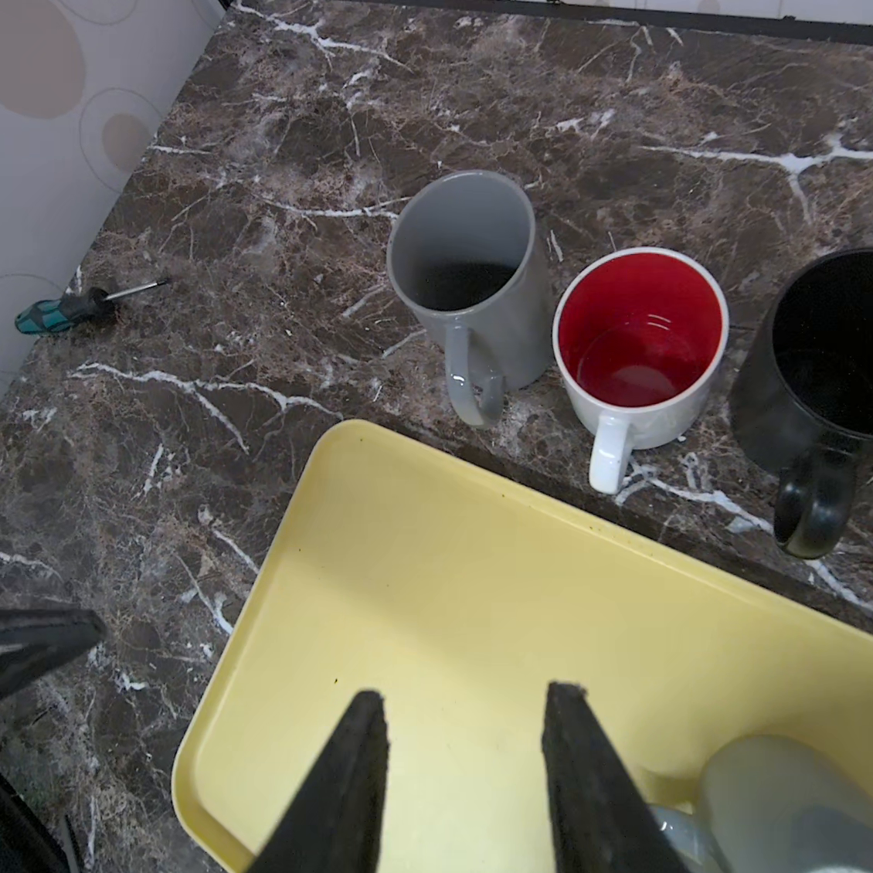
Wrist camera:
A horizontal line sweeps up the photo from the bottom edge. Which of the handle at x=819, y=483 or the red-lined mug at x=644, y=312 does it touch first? The handle
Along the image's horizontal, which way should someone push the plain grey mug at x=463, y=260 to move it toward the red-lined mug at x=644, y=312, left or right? Right
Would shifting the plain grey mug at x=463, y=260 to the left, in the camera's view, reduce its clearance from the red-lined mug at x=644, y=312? No
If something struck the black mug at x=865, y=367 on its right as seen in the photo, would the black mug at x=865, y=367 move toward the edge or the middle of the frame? The middle
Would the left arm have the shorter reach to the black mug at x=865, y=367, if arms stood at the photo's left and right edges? No
